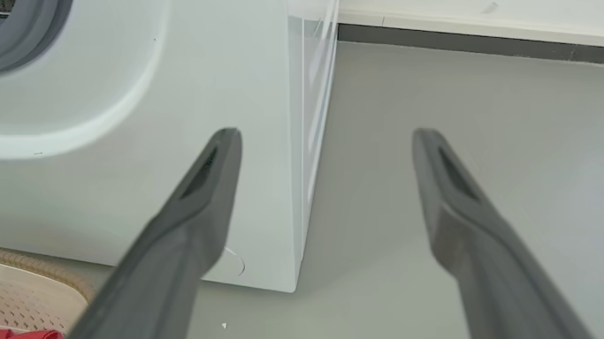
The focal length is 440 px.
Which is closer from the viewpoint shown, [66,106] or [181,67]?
[181,67]

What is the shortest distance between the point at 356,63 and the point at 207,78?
65.3cm

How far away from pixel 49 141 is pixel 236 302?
11.75 inches

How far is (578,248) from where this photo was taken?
0.615m

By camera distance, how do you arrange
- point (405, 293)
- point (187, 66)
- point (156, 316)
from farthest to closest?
point (405, 293) > point (187, 66) > point (156, 316)

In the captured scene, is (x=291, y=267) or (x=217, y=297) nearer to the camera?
(x=291, y=267)

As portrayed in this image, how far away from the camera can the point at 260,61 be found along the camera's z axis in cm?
28.0

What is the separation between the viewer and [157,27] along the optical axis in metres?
0.282

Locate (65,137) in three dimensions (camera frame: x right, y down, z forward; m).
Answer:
(-0.212, -0.030, 0.393)

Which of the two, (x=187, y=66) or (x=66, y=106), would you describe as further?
(x=66, y=106)

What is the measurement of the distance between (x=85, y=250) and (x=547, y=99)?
0.826 meters

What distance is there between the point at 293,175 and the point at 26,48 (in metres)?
0.231

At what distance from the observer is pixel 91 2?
28.9cm

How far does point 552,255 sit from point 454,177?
61.7 cm

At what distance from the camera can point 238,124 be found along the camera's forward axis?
331 mm

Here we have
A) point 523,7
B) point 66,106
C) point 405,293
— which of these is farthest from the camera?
point 523,7

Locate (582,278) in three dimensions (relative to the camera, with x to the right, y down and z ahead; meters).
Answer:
(0.381, 0.148, 0.586)

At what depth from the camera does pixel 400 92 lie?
32.95 inches

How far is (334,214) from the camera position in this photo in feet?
2.162

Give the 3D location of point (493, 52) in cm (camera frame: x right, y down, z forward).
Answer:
(41.7, -25.5, 90.1)

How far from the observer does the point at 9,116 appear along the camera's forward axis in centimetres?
39.7

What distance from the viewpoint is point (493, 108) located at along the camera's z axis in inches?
31.57

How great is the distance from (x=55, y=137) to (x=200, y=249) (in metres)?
0.379
